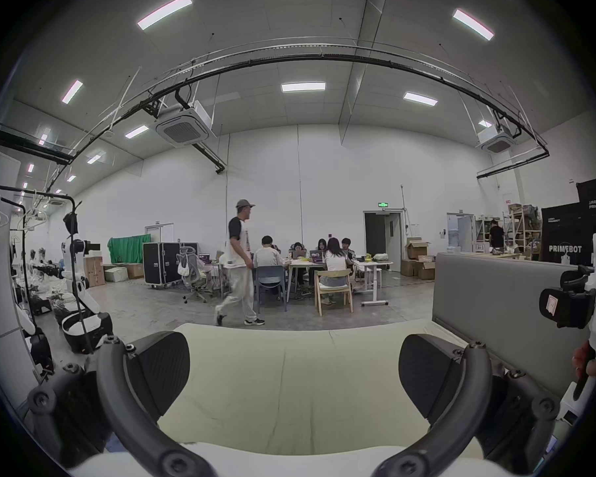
Is point (385, 167) nearer the camera than point (312, 280), or is it the reverse?
a) point (385, 167) b) point (312, 280)
b) point (312, 280)
Point (444, 280) from point (312, 280), distance?
a) 3.89 m b) 0.94 m c) 1.91 m d) 0.46 m
a) 3.89 m
Which one is less deep in the scene, point (321, 132) or point (232, 97)?
a) point (232, 97) b) point (321, 132)
a) point (232, 97)
